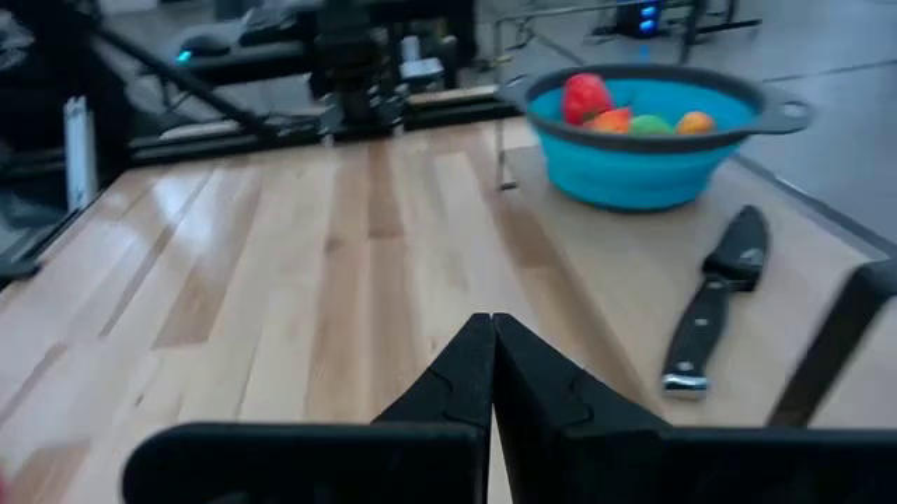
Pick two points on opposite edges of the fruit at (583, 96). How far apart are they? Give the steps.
Real span ~ 4.2 cm
Edge pixels: (563, 108), (603, 85)
Span in pixels = sqrt((603 - 563)**2 + (108 - 85)**2) = 46 px
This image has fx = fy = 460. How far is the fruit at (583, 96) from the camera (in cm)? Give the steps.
Distance from the camera = focal length * real span / span in pixels = 460 * 4.2 / 46 = 42.0 cm
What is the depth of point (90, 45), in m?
0.590
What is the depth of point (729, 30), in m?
4.036
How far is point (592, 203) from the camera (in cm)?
39.3
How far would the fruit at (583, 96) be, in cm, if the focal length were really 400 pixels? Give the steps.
Distance from the camera = focal length * real span / span in pixels = 400 * 4.2 / 46 = 36.5 cm
